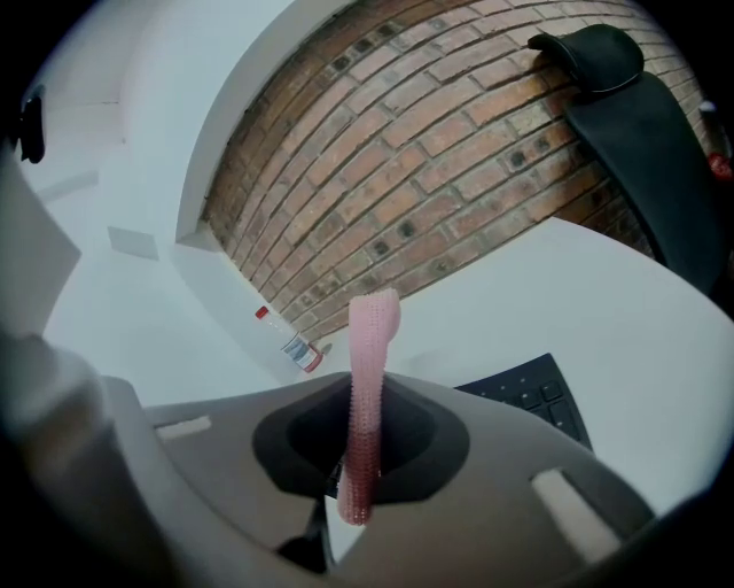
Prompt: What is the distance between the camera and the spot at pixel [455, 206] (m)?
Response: Estimated at 0.322 meters.

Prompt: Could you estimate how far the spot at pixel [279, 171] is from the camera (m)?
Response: Maybe 0.378 meters.

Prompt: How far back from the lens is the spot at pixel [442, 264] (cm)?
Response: Somewhere near 39.1 centimeters.

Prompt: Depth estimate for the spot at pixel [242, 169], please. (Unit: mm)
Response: About 392 millimeters from the camera.

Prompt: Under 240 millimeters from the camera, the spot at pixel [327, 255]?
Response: No.

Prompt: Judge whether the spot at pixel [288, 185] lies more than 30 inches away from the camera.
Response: No.

